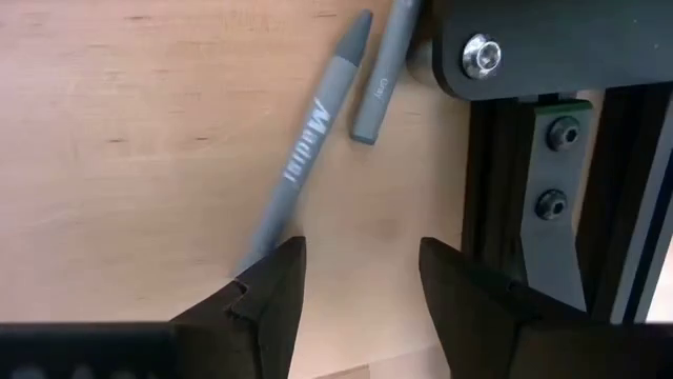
- the black metal frame rail near <547, 158> side-to-side offset: right: 0.046 m
- TCP vertical move in camera frame for the black metal frame rail near <547, 158>: up
